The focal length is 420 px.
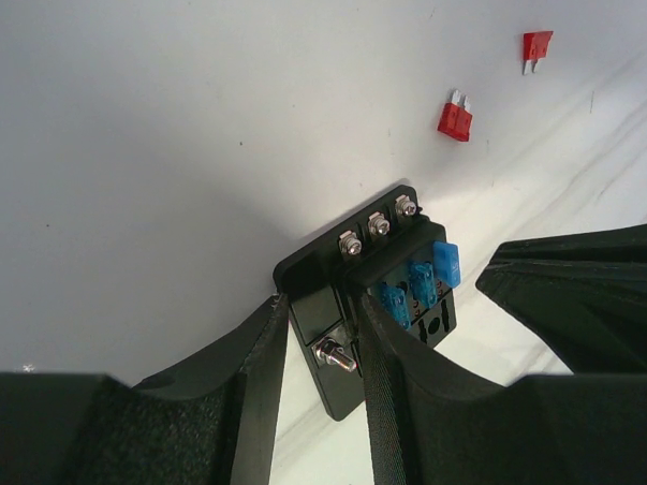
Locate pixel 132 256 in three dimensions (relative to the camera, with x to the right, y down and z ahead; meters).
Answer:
(-0.053, 0.004, 0.116)

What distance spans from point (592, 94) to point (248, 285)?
0.250 meters

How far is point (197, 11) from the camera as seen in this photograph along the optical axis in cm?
10.9

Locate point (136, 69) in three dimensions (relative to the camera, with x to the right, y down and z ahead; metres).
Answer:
(-0.047, -0.043, 0.105)

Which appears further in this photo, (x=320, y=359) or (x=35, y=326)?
(x=320, y=359)

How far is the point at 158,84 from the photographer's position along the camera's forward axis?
10.8cm

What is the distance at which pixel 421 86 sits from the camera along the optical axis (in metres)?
0.167

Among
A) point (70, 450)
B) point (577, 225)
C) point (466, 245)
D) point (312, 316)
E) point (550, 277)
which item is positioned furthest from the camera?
point (577, 225)

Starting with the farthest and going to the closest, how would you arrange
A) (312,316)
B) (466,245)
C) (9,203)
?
(466,245) → (312,316) → (9,203)

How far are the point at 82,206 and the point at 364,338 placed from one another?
89 millimetres

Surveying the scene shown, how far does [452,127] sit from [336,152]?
0.201 feet

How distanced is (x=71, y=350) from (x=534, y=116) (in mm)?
235

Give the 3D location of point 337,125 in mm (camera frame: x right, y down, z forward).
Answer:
(5, -41, 147)

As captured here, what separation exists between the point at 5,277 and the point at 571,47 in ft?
0.898

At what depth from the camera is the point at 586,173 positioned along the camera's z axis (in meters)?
0.287

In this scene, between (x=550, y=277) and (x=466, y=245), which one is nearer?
(x=550, y=277)

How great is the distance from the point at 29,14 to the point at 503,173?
0.207 m

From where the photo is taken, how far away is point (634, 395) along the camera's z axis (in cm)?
3.4

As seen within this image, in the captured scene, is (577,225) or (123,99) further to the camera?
(577,225)

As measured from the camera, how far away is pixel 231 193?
129 millimetres

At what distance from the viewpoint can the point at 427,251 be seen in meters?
0.167

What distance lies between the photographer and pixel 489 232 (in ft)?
0.751

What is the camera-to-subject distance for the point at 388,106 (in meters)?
0.159
